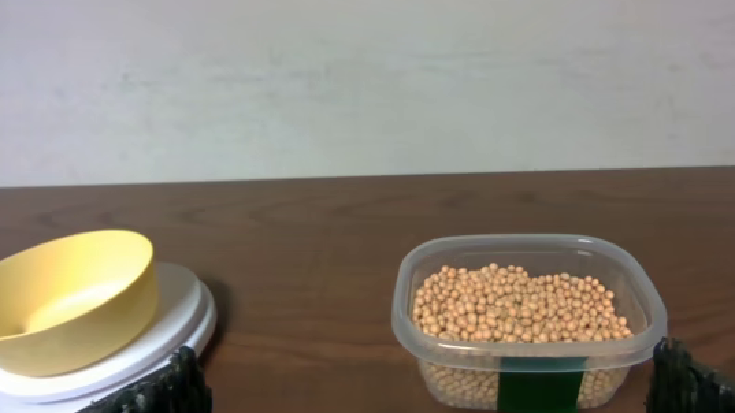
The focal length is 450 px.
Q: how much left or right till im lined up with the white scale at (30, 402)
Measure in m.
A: Best guess: 0.242 metres left.
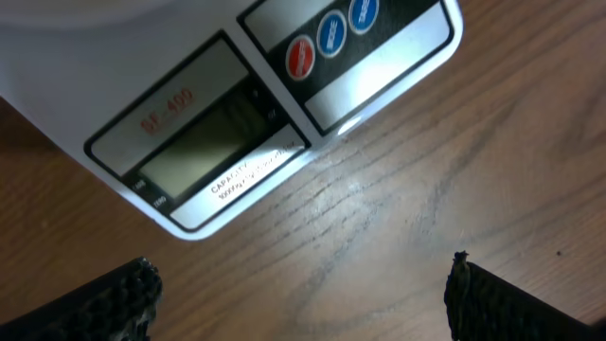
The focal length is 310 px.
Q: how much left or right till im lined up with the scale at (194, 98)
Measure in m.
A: Best guess: 0.040 metres left.
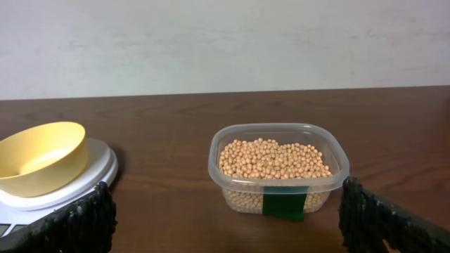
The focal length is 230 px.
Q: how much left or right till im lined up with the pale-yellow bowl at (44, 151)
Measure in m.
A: Best guess: 0.266 metres left.
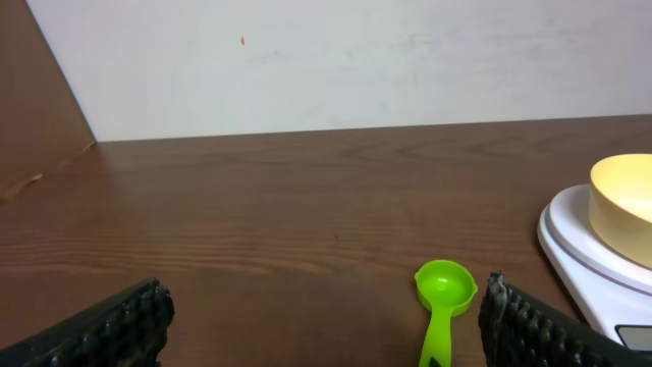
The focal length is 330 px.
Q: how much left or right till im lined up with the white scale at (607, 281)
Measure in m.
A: Best guess: 0.219 metres right.
